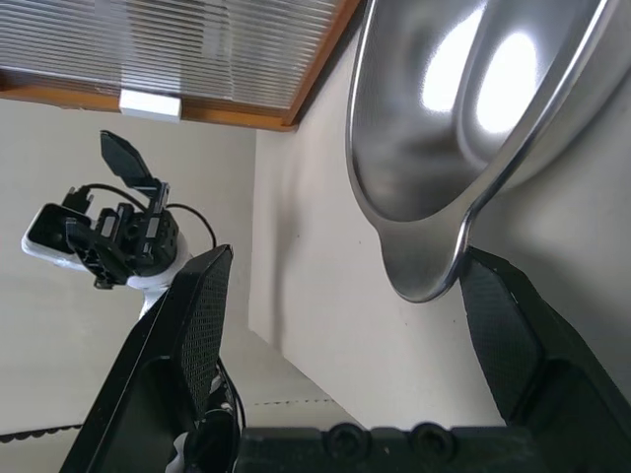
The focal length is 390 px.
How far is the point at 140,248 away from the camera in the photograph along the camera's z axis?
321mm

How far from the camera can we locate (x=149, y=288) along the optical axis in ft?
1.227

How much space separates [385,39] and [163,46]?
212 mm

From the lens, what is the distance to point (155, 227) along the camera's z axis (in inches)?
12.94

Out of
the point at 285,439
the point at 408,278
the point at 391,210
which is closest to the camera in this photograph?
the point at 285,439

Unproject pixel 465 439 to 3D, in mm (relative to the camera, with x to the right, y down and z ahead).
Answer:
(25, 33, 61)

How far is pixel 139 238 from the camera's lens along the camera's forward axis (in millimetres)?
325

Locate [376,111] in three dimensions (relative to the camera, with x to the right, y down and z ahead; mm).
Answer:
(30, -57, 175)

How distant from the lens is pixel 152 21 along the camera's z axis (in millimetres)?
276

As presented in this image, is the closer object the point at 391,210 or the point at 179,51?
the point at 391,210

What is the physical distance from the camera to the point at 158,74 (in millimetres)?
347

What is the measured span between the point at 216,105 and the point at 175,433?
0.384 meters

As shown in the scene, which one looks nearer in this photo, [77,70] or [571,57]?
[571,57]

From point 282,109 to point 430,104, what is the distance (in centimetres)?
27.2

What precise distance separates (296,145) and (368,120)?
0.949 feet

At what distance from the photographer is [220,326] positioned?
93 millimetres

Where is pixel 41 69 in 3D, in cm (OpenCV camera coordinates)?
(-24.0, -14.9, 34.1)

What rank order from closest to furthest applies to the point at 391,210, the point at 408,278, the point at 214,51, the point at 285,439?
the point at 285,439, the point at 408,278, the point at 391,210, the point at 214,51

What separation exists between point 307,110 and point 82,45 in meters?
0.207

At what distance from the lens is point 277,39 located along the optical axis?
0.973ft

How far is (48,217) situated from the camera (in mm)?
325

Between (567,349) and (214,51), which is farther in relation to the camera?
(214,51)

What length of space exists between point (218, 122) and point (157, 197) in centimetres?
13.0
